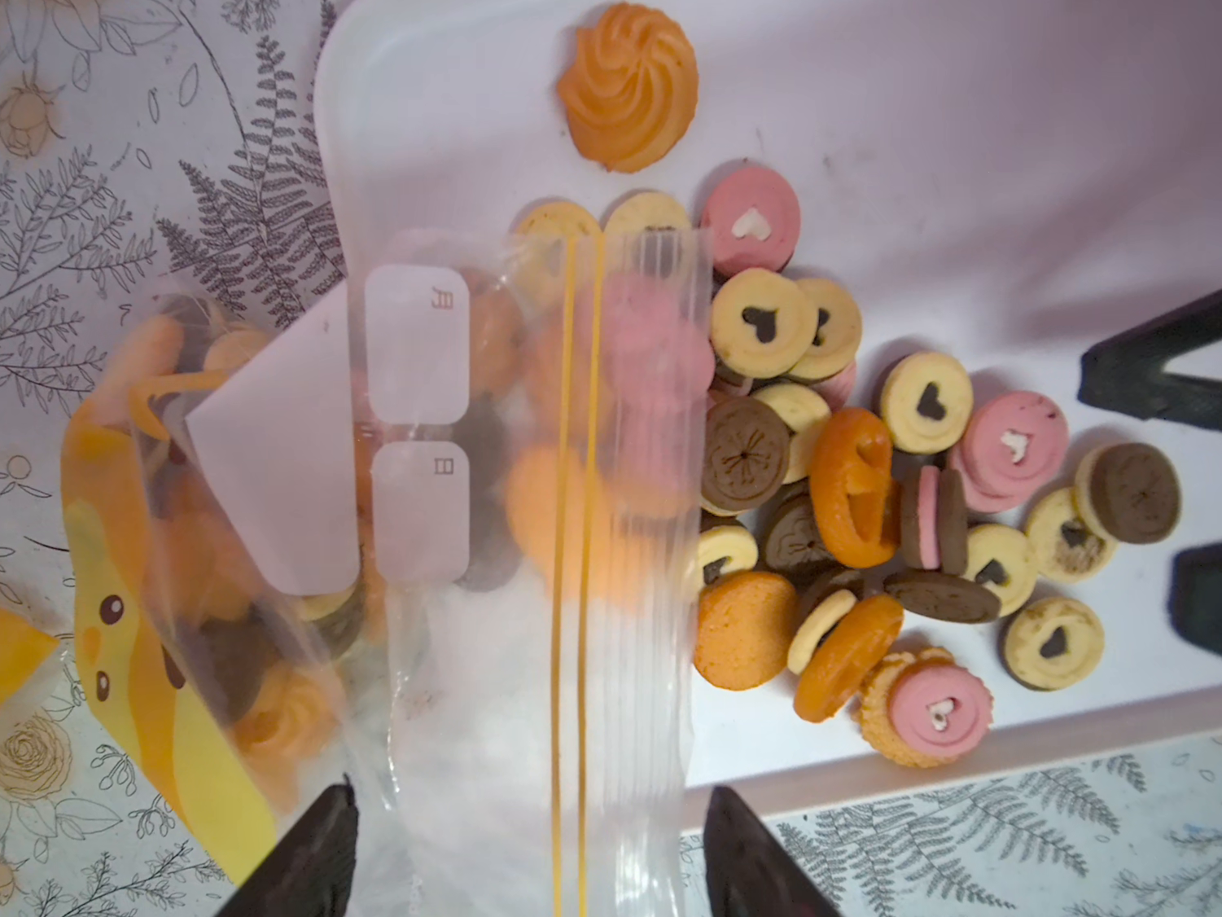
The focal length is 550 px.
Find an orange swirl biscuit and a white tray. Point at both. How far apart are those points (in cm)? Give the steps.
Orange swirl biscuit: pixel (628, 86), depth ≈ 16.1 cm
White tray: pixel (1051, 161), depth ≈ 17.1 cm
Difference across the image ≈ 13.5 cm
Depth difference = 17.1 - 16.1 = 1.0 cm
Total distance = √(difference across the image² + depth difference²) = √(13.5² + 1.0²) = 13.5 cm
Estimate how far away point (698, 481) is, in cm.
16.0
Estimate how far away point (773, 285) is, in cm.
16.2
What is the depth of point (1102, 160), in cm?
17.1
